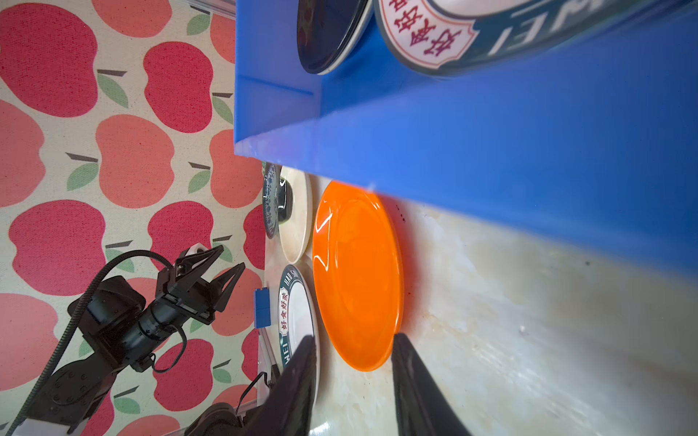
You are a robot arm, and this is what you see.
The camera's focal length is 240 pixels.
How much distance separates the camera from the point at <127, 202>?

Around 53.9 cm.

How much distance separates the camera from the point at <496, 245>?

Around 11.6 cm.

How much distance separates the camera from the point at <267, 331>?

Around 61.0 cm.

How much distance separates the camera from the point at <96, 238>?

Around 52.2 cm.

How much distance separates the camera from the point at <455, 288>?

Around 13.6 cm.

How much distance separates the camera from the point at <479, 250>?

Around 12.3 cm.

